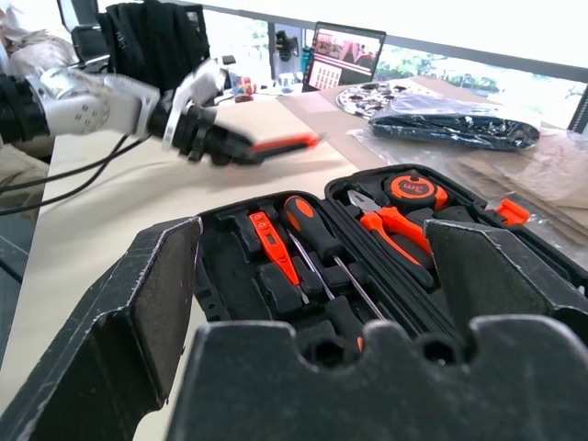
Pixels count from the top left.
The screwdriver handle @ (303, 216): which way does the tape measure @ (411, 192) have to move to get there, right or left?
left
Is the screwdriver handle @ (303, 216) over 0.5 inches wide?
yep
